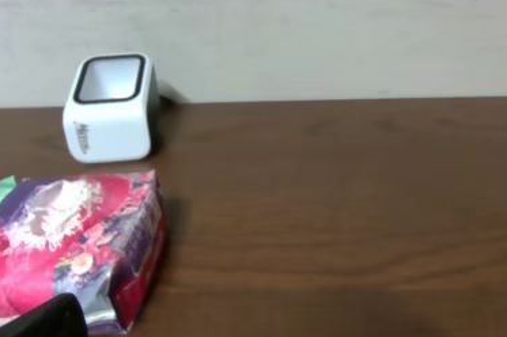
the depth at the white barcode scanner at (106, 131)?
463 mm.
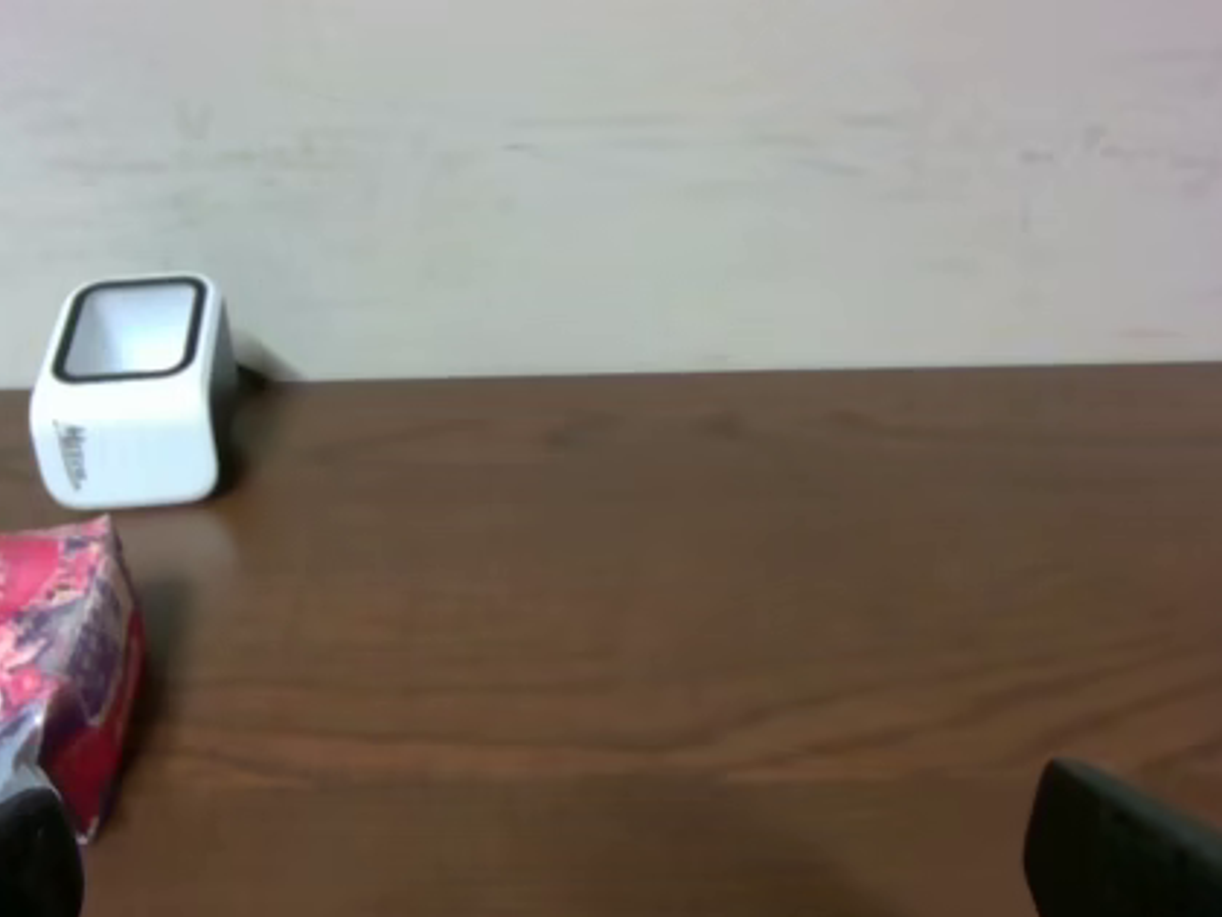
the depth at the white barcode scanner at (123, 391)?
460 mm.
